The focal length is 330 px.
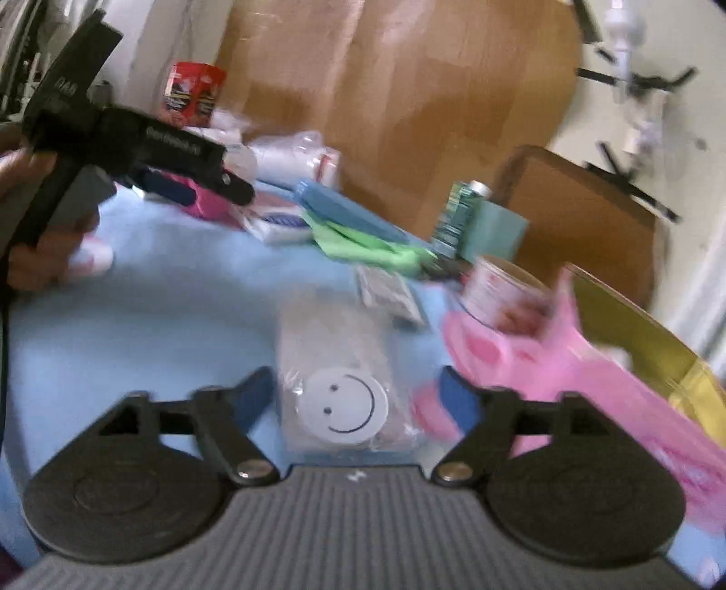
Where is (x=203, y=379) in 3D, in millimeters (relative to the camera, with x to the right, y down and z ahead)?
(-77, 46, 156)

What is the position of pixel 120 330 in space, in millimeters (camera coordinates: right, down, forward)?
(-134, 23, 158)

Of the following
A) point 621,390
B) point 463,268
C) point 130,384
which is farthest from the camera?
point 463,268

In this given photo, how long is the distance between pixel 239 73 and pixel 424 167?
0.479 m

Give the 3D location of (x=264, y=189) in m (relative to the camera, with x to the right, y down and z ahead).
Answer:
(-0.136, -0.150, 0.479)

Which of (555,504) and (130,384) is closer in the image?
(555,504)

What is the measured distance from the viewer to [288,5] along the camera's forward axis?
0.527 metres

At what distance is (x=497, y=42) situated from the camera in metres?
0.421

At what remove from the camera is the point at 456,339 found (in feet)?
0.821

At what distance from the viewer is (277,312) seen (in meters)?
0.222

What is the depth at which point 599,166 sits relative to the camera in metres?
0.441

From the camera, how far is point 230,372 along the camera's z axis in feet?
0.546

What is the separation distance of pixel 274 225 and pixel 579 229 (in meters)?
0.479

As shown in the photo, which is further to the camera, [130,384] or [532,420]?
[130,384]

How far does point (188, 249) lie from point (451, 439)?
23.7 centimetres

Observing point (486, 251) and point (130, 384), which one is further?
point (486, 251)

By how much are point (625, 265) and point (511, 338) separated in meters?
0.362

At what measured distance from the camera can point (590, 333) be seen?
400 mm

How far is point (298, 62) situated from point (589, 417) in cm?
73.2

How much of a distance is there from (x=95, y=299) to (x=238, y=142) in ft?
0.965

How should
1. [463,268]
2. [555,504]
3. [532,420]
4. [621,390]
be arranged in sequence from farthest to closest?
1. [463,268]
2. [621,390]
3. [532,420]
4. [555,504]

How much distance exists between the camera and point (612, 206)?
0.432 metres

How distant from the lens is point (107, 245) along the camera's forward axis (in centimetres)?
21.6
